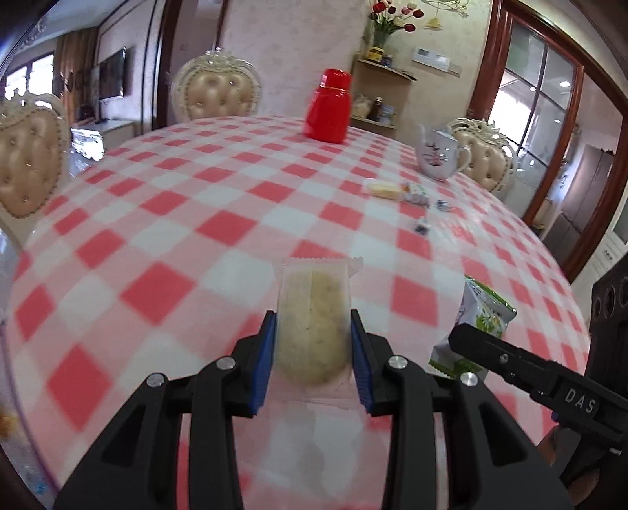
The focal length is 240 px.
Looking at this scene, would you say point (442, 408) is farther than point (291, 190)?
No

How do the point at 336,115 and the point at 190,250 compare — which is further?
the point at 336,115

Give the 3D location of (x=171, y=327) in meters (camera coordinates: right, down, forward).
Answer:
(-0.109, 0.054, 0.158)

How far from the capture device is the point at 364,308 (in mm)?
215

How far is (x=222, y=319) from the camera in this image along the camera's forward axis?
0.176 meters

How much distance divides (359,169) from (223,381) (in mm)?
534

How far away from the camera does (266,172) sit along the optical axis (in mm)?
407

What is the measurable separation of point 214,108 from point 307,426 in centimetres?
137.4

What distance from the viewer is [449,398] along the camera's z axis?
6.0cm

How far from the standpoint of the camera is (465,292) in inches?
5.41

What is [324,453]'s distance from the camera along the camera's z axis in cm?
11.4

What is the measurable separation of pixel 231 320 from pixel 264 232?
123 mm

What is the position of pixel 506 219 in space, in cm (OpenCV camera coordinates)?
(60.1, -11.8, 56.7)

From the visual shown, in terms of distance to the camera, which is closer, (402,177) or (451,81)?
(402,177)

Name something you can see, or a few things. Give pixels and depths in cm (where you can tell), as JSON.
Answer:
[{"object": "clear-wrapped pale biscuit", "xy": [313, 325]}, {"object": "yellow wrapped snack", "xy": [382, 190], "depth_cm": 41.4}, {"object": "white teapot", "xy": [439, 153], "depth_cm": 57.9}, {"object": "red jug", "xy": [328, 107], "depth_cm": 59.8}, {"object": "small green packet", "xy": [415, 192], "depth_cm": 42.0}]

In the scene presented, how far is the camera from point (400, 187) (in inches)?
19.26

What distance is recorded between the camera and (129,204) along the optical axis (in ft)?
0.859

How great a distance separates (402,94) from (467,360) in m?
1.633
